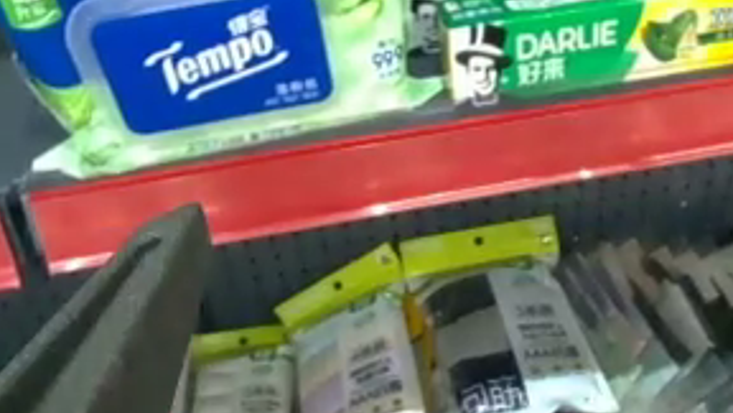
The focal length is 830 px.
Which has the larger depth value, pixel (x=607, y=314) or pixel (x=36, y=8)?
Pixel (x=607, y=314) is farther.
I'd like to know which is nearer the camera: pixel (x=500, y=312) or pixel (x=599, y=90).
Pixel (x=599, y=90), by the look of it.
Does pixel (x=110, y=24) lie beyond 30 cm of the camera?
yes
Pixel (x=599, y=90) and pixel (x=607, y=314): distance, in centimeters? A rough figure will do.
Approximately 40 cm.
